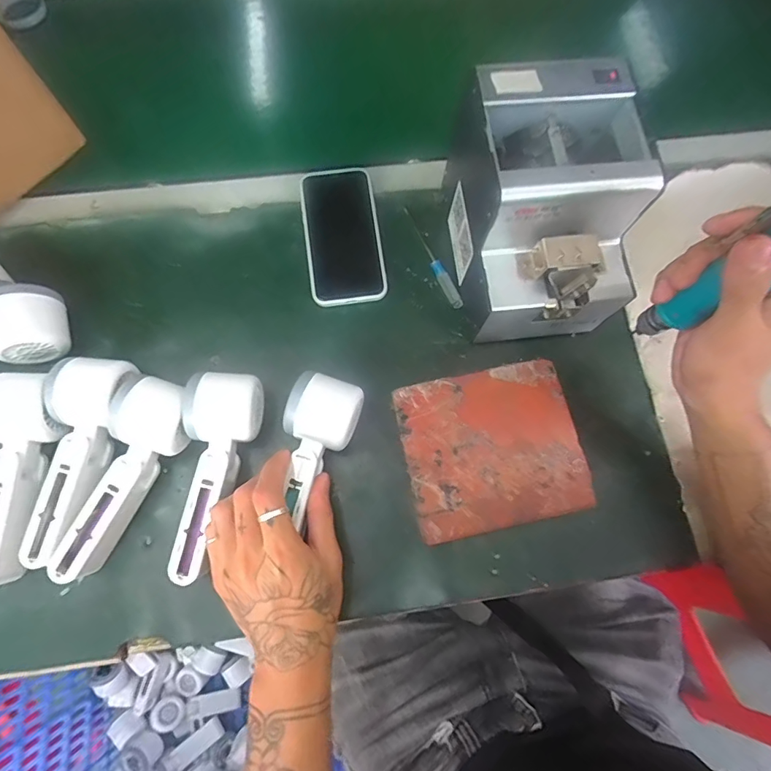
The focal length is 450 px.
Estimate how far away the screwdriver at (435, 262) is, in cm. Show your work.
Edge pixels: (405, 208), (460, 309)
Actual span parallel to the image plane ~ 11.7 cm
Span in pixels = sqrt((460 - 405)**2 + (309 - 208)**2) = 115 px
Depth = focal length * actual span / span in pixels = 450 * 11.7 / 115 = 45.8 cm
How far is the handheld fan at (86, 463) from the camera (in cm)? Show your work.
Edge pixels: (98, 359), (30, 569)
Actual span parallel to the image plane ~ 18.0 cm
Span in pixels = sqrt((98 - 30)**2 + (569 - 359)**2) = 221 px
Depth = focal length * actual span / span in pixels = 450 * 18.0 / 221 = 36.7 cm
